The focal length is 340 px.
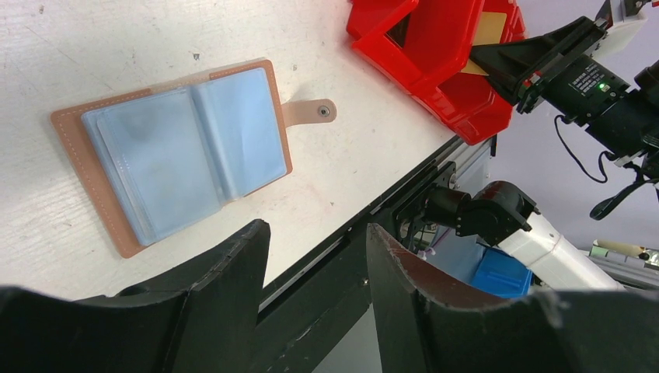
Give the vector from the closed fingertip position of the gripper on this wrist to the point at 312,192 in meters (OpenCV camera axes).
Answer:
(-0.011, -0.015, 0.214)

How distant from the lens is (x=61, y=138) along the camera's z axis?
0.637 feet

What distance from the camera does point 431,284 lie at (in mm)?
79

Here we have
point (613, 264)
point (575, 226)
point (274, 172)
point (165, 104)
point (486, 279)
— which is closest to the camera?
point (165, 104)

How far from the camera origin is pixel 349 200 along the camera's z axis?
16.34 inches

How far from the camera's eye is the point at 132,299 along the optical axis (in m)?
0.063

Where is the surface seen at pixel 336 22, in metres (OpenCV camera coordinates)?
(0.009, -0.167, 0.333)

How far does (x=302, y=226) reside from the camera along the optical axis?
1.195ft

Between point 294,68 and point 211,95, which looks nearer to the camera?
point 211,95

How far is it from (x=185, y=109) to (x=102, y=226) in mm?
96

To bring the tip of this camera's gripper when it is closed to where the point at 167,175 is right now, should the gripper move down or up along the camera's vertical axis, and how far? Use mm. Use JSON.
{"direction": "up", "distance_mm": 28}

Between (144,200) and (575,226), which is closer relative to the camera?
(144,200)

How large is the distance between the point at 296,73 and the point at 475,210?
0.319 m

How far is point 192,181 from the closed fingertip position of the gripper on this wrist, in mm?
139

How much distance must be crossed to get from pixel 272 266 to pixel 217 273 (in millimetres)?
265

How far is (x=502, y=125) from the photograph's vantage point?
0.555m

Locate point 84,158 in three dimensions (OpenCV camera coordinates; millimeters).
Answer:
(-149, -20, 204)

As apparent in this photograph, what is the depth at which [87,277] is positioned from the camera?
0.725 feet

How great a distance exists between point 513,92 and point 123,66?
392 millimetres

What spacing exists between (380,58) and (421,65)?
7.9cm

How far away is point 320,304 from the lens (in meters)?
0.417

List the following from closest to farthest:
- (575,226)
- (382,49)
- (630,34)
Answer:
(382,49)
(630,34)
(575,226)

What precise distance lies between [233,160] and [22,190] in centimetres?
13.0

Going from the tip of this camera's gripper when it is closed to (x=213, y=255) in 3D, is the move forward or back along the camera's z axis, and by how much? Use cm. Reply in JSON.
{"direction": "back", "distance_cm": 4.9}

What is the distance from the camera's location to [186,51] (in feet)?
0.770

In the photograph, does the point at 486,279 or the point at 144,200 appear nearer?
the point at 144,200

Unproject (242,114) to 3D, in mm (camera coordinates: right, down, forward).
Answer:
(-68, -61, 267)
